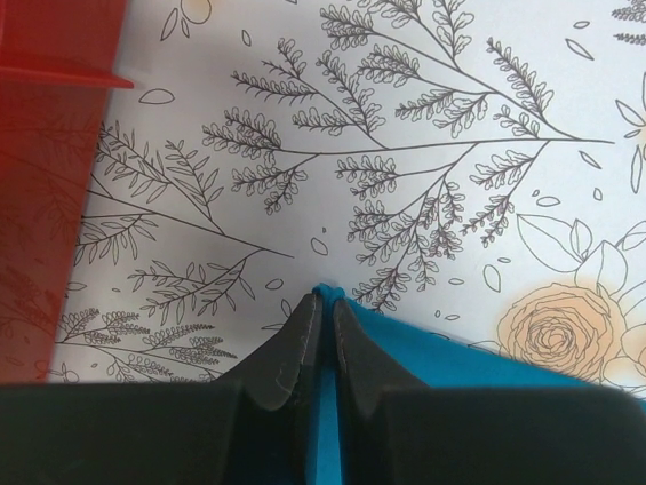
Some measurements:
### Calculate the distance from point column 336, row 81 to point column 381, row 382. Report lengths in metres.
0.090 metres

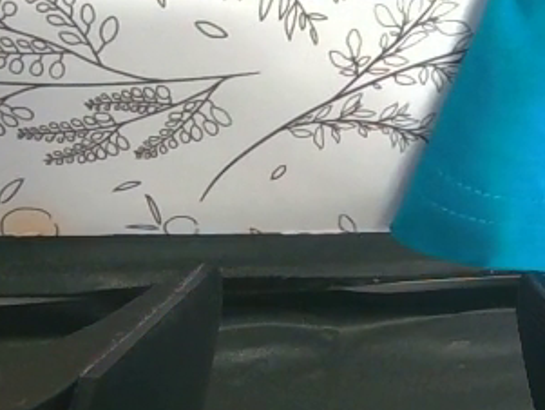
### Calculate the distance from point column 209, row 398 to point column 62, row 153. Report lengths in metres.
0.079 metres

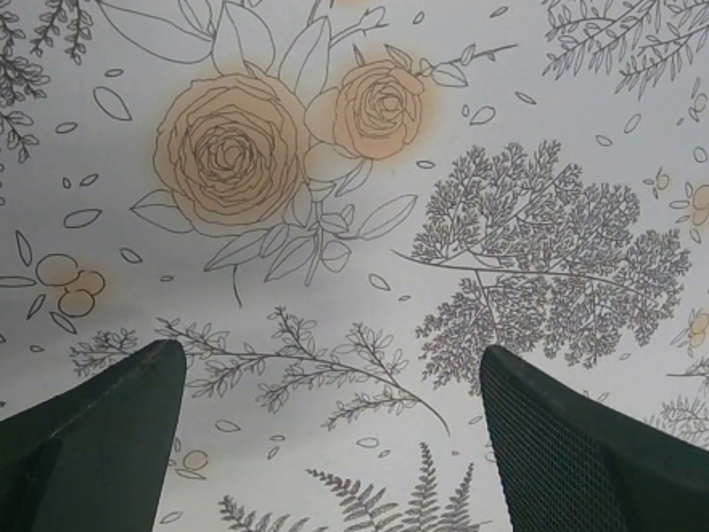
### Calculate the distance from point column 529, row 31 to point column 153, row 462. Report lengths in metres.
0.149 metres

